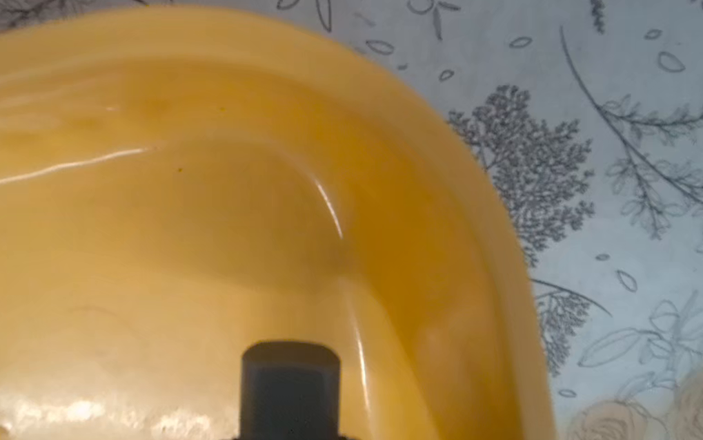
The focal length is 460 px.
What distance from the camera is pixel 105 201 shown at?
0.369 ft

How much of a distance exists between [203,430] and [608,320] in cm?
12.6

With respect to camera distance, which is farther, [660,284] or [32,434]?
[660,284]

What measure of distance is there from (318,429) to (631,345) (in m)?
0.116

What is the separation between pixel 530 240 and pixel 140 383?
0.387 feet

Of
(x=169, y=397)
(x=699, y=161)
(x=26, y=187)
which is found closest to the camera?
(x=26, y=187)

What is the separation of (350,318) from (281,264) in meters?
0.025

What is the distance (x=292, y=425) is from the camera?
88mm

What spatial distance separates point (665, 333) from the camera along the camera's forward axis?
0.161 m

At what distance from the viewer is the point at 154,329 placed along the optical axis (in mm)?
122

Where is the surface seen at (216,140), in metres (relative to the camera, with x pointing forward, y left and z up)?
(0.115, 0.035, 0.019)

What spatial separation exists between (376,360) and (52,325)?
0.090 m

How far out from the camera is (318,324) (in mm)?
132

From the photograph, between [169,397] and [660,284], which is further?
[660,284]

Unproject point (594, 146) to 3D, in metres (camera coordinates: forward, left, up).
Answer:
(0.142, -0.067, 0.020)

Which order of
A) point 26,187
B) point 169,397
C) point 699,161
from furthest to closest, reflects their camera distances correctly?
point 699,161, point 169,397, point 26,187

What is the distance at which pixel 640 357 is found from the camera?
16.2 cm

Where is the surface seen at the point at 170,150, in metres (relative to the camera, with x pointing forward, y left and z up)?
(0.113, 0.047, 0.017)

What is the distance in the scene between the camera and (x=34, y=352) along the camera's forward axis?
0.117 metres

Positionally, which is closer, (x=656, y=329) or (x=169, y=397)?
(x=169, y=397)

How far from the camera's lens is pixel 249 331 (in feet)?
0.421

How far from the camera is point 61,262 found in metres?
0.113
